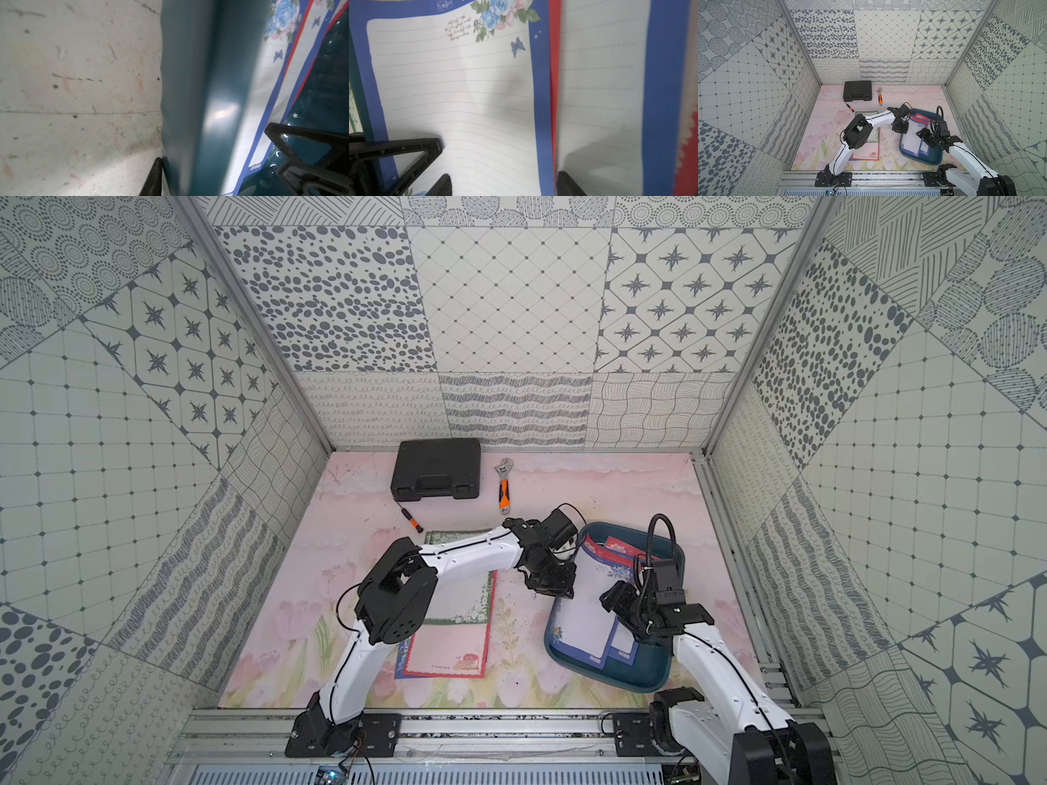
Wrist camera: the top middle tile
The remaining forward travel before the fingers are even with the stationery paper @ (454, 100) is 0.060 metres.
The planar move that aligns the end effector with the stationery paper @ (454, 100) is 0.044 metres left and 0.018 metres up.
